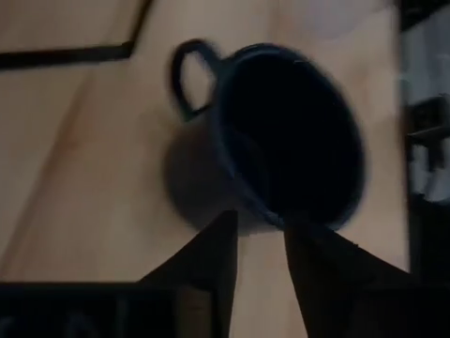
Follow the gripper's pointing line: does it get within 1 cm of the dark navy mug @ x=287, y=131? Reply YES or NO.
NO
